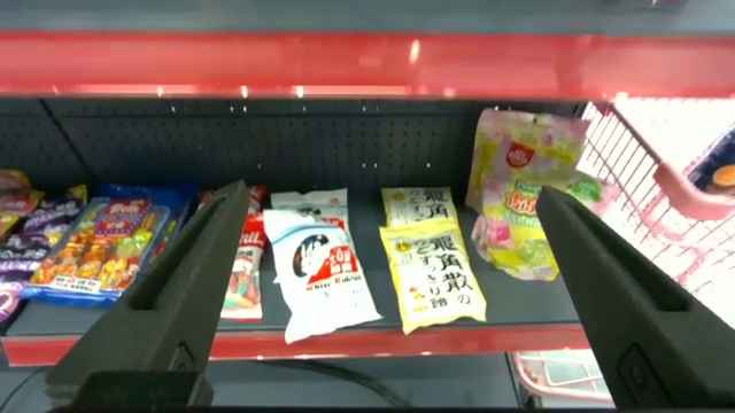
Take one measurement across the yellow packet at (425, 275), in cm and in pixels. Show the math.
True size ≈ 11.6 cm
Endpoints: (394, 283), (469, 265)
Apparent size = √((469 − 394)² + (283 − 265)²) = 77 px
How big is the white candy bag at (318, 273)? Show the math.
True size ≈ 17.3 cm
Endpoints: (303, 214), (333, 330)
Apparent size = √((333 − 303)² + (330 − 214)²) = 120 px
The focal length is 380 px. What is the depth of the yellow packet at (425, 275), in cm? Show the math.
Distance from the camera = focal length × true size ÷ apparent size = 380 × 11.6 ÷ 77 = 57.2 cm
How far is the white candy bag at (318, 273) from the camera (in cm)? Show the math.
Distance from the camera = focal length × true size ÷ apparent size = 380 × 17.3 ÷ 120 = 54.8 cm
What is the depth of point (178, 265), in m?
0.09
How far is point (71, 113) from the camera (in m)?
0.57
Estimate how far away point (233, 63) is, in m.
0.25
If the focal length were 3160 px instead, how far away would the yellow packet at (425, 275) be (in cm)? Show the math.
Distance from the camera = focal length × true size ÷ apparent size = 3160 × 11.6 ÷ 77 = 476.1 cm
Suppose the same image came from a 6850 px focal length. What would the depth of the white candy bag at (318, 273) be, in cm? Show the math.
Distance from the camera = focal length × true size ÷ apparent size = 6850 × 17.3 ÷ 120 = 987.5 cm
